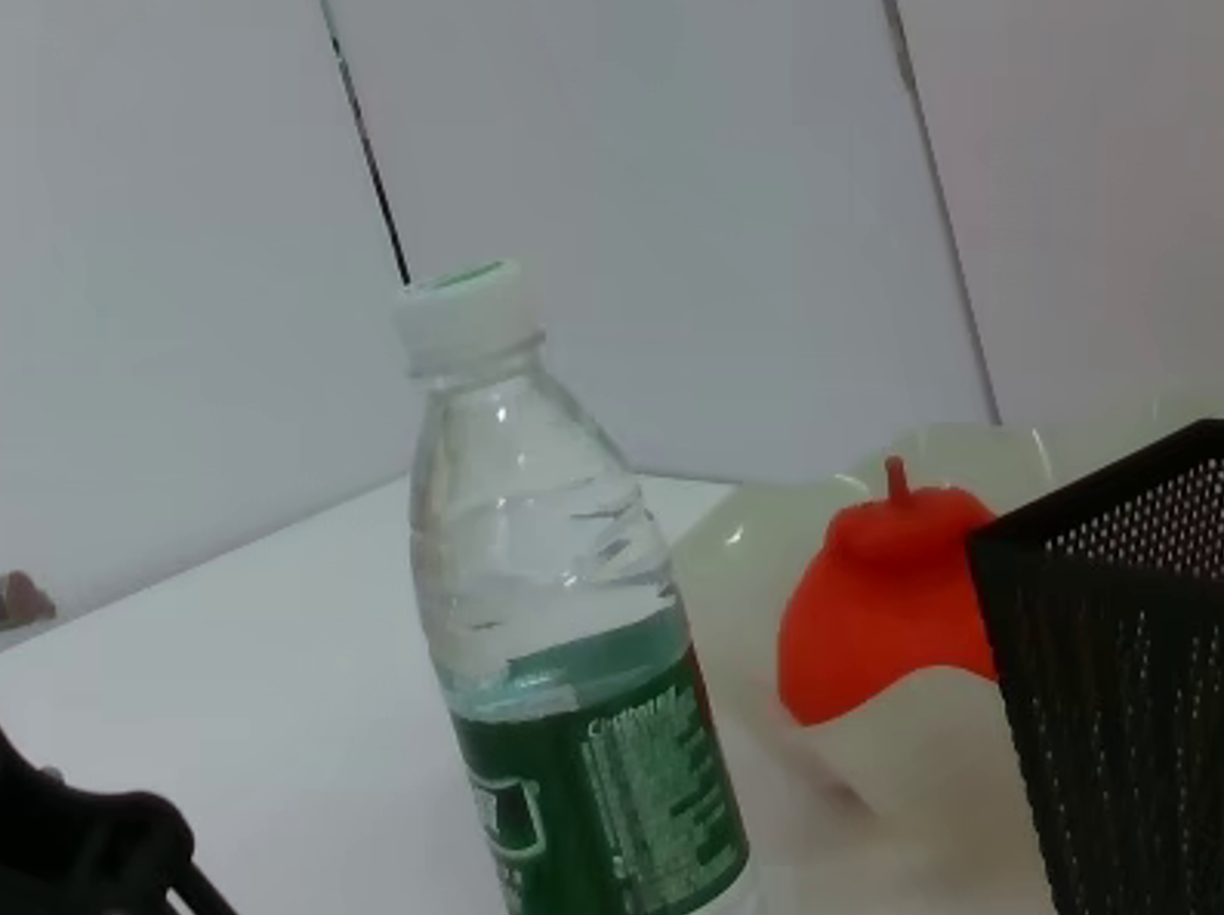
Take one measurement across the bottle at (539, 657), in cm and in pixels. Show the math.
Actual size ~ 5.8 cm
Endpoints: (440, 685), (686, 617)
Apparent size = sqrt((686 - 440)**2 + (685 - 617)**2) = 255 px
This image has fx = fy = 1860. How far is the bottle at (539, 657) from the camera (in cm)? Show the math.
Depth = focal length * actual size / apparent size = 1860 * 5.8 / 255 = 42.3 cm
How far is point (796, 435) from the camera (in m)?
0.782
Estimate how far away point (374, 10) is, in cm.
96.1
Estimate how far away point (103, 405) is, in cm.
94.3
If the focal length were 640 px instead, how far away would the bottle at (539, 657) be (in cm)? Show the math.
Depth = focal length * actual size / apparent size = 640 * 5.8 / 255 = 14.6 cm
